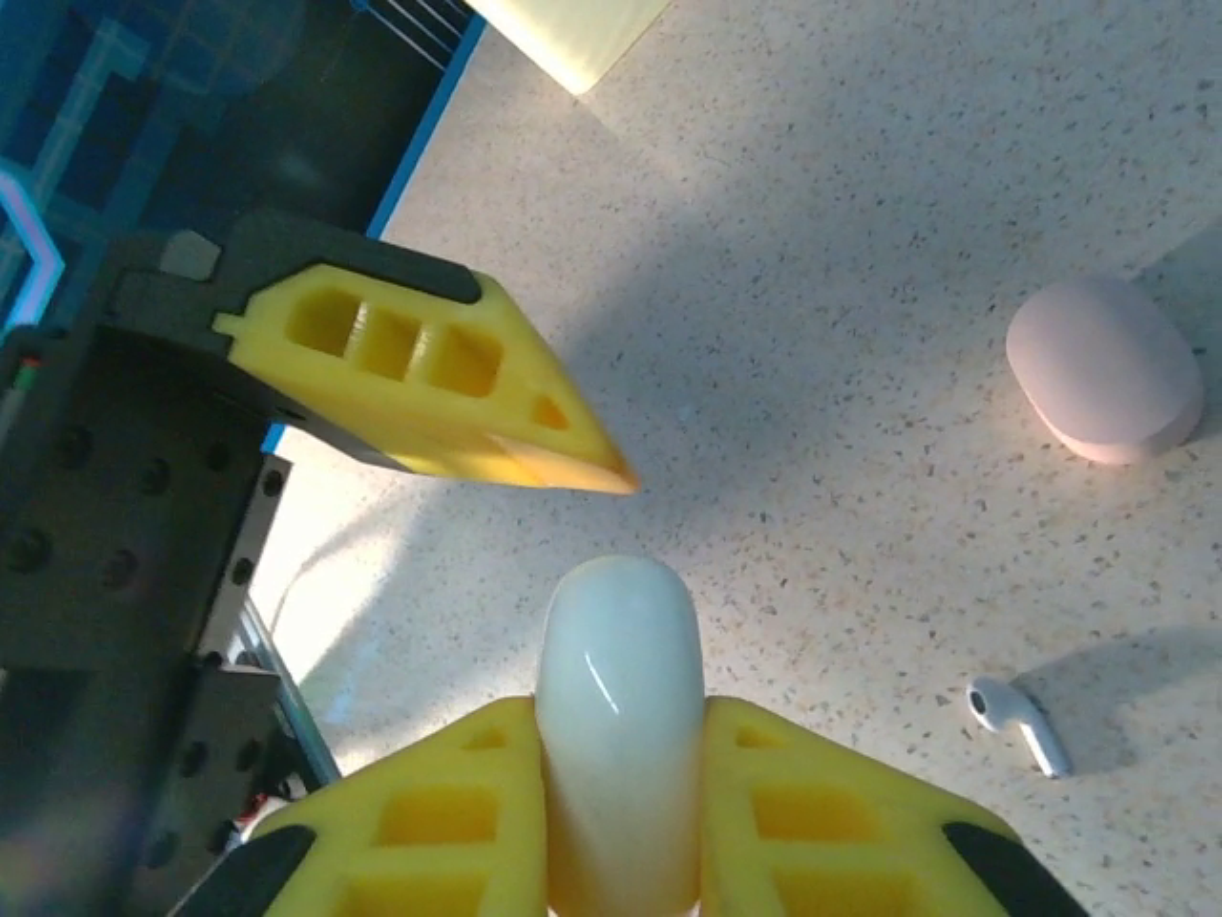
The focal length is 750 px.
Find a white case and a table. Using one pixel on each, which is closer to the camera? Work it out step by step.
White case: at (617, 650), depth: about 8.3 cm
Table: at (860, 230), depth: about 32.0 cm
Depths: 8.3 < 32.0
Answer: white case
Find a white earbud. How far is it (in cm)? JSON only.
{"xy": [1024, 721], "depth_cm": 21.5}
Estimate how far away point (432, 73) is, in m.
0.736
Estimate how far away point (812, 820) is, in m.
0.071
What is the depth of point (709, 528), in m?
0.323
